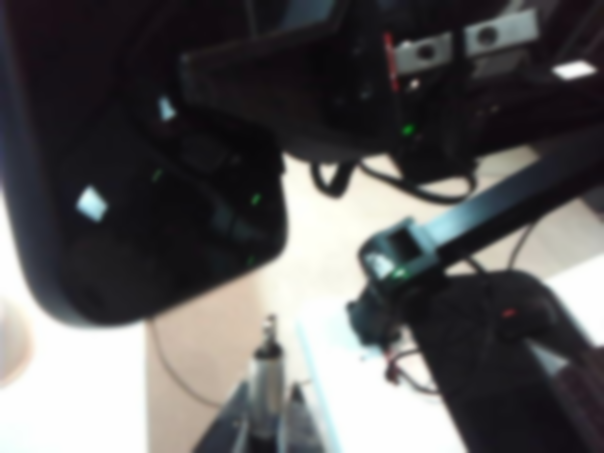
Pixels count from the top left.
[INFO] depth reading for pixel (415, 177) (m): 0.278
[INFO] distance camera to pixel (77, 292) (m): 0.067
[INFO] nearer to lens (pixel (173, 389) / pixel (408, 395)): pixel (408, 395)
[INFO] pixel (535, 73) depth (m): 0.278
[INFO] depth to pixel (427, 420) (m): 0.452
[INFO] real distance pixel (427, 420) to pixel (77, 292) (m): 0.460
